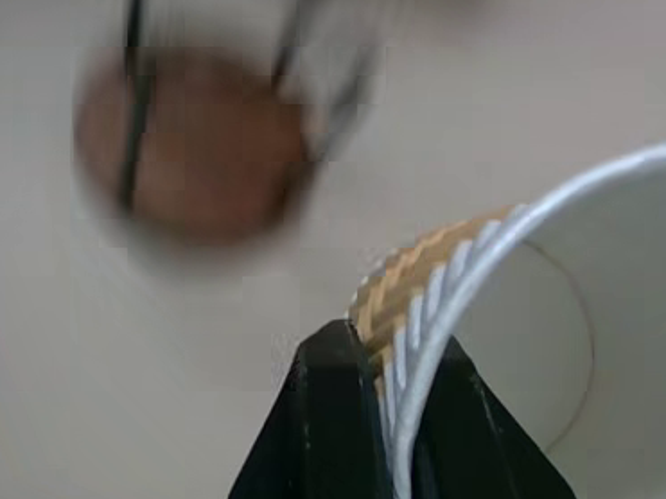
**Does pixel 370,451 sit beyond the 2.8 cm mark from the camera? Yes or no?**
yes

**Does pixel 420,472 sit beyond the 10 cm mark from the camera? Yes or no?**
no

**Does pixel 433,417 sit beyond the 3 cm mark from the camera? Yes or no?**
yes

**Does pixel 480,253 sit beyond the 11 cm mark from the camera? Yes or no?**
no

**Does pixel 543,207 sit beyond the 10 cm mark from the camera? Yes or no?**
no

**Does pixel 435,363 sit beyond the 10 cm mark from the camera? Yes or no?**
no

